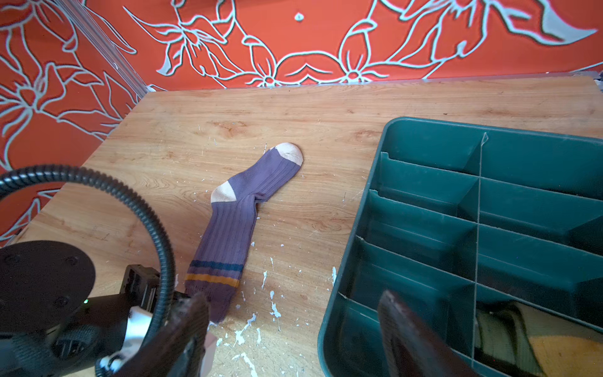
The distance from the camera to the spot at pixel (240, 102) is 57.6 centimetres.
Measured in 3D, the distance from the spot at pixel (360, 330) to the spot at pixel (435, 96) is 42.4 centimetres.
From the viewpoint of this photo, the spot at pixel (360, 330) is 25.1 centimetres away.
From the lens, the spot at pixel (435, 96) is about 42.5 centimetres away.
